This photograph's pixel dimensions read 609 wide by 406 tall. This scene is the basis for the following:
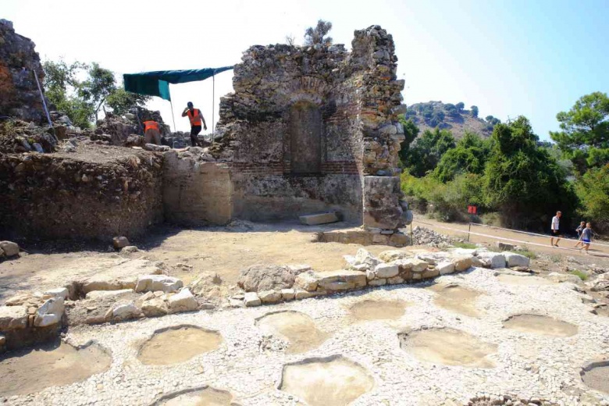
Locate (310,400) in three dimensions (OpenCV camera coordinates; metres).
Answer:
(0.04, 1.51, 2.91)

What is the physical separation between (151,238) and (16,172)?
258cm

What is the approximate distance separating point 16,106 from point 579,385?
11.6 meters

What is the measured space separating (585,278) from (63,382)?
790 cm

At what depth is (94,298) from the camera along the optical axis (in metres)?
4.34

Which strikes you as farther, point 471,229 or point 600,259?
point 471,229

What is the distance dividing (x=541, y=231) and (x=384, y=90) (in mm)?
14873

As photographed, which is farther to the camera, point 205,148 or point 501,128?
point 501,128

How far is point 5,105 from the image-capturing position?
8984 millimetres

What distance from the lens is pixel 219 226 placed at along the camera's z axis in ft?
30.6

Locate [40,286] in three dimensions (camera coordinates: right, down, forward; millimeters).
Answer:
(-3198, 1006, 4590)

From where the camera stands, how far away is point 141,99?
2439 centimetres

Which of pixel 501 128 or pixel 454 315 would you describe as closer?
pixel 454 315

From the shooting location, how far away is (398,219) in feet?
28.9

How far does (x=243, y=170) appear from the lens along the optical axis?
10.0 m

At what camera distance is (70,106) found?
2095 cm

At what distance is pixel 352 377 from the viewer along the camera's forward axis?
10.5 feet

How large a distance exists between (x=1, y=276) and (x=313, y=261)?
427 centimetres

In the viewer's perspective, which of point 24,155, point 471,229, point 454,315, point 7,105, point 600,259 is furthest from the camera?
point 471,229

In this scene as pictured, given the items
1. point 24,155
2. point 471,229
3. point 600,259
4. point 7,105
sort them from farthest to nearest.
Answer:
1. point 471,229
2. point 600,259
3. point 7,105
4. point 24,155

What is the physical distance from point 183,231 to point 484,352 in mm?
6799

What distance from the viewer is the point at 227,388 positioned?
9.73 ft

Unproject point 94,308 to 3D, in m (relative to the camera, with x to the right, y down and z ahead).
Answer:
(-2.30, 1.16, 4.16)
